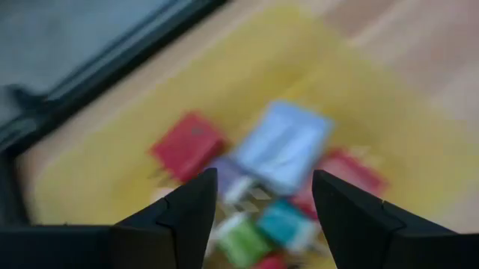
Input: If the teal block at pixel (x=284, y=221) tows the red block at pixel (x=188, y=146) behind it, which way is the pair heading in the image, left or right?
Output: right
Input: I want a half-size crop that excludes the part of the yellow tray at pixel (x=105, y=187). Which half do I discard, right or left?
Output: left
Input: Starting from the middle of the photo, should the arm slide right or left to touch the yellow tray at pixel (x=105, y=187)?
Output: left
Input: Scanning this photo from top to bottom, which do you reach first, the pale blue block at pixel (x=284, y=146) or the teal block at pixel (x=284, y=221)?
Output: the pale blue block
Input: To keep a tool well away from the pale blue block at pixel (x=284, y=146), on which side of the red block at pixel (x=188, y=146) should it wait, right or left in the image?
Output: left
